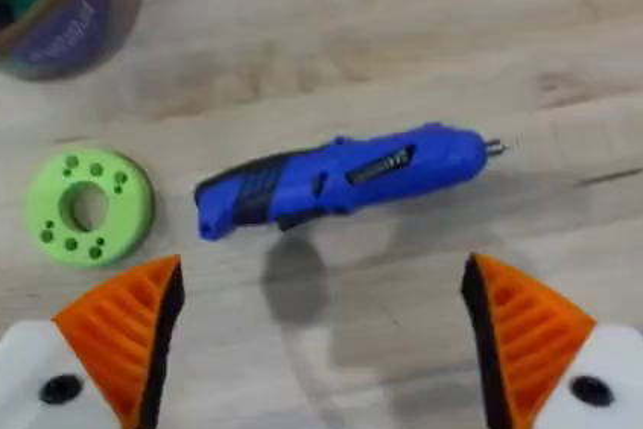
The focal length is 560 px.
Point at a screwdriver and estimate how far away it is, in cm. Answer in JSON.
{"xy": [342, 178], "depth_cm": 35.0}
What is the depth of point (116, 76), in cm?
42.6
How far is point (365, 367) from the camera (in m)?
0.409
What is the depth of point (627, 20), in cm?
40.6
